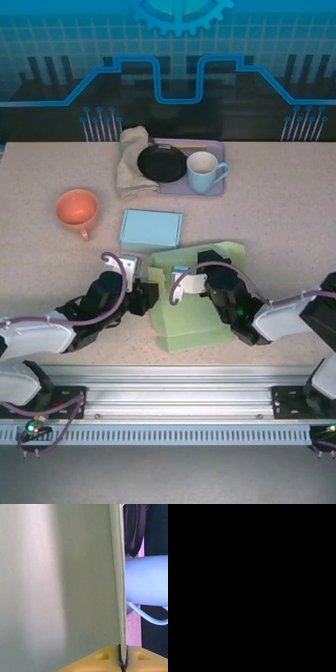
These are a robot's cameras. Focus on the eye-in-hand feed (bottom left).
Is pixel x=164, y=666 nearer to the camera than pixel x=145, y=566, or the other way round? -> Pixel x=164, y=666
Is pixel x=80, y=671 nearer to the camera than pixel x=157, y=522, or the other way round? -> Pixel x=80, y=671
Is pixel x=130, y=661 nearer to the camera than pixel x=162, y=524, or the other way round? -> Pixel x=130, y=661
